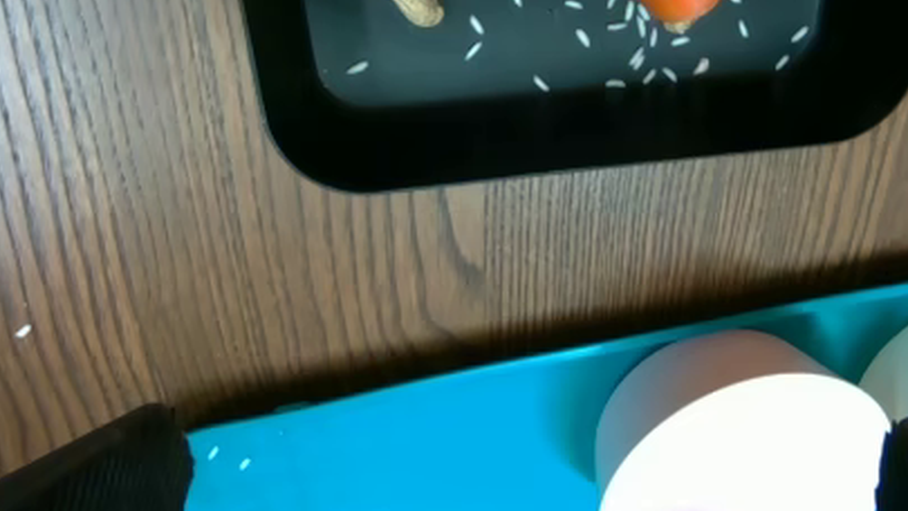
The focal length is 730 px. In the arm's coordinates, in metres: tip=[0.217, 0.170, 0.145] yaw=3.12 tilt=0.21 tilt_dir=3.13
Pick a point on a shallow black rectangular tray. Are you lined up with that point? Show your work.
Shallow black rectangular tray: at (440, 126)
Going straight down, the gripper lands at: (432, 88)
Offset right in the picture ≈ 0.001 m
Offset up in the picture ≈ -0.011 m
Picture right, in the arm's axes = (cos(yaw), sin(yaw)) = (cos(3.12), sin(3.12)) = (-1.000, 0.022)
Picture up, in the arm's axes = (-sin(yaw), cos(yaw)) = (-0.022, -1.000)
Move = offset right · picture right + offset up · picture up = 0.001 · (-1.000, 0.022) + (-0.011) · (-0.022, -1.000) = (-0.001, 0.011) m
Goal = tip + move = (0.217, 0.170) + (-0.001, 0.011) = (0.216, 0.181) m
Length of the move = √((-0.001)² + 0.011²) = 0.011 m
Lined up (within 0.02 m)? 0.011 < 0.02, so yes
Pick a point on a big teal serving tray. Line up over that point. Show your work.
Big teal serving tray: at (411, 485)
Going straight down, the gripper lands at: (432, 88)
Offset right in the picture ≈ -0.018 m
Offset up in the picture ≈ -0.170 m
Picture right, in the arm's axes = (cos(yaw), sin(yaw)) = (cos(3.12), sin(3.12)) = (-1.000, 0.022)
Picture up, in the arm's axes = (-sin(yaw), cos(yaw)) = (-0.022, -1.000)
Move = offset right · picture right + offset up · picture up = -0.018 · (-1.000, 0.022) + (-0.170) · (-0.022, -1.000) = (0.022, 0.170) m
Goal = tip + move = (0.217, 0.170) + (0.022, 0.170) = (0.239, 0.340) m
Length of the move = √(0.022² + 0.170²) = 0.171 m
Already lined up (within 0.02 m)? 0.171 ≥ 0.02, so no
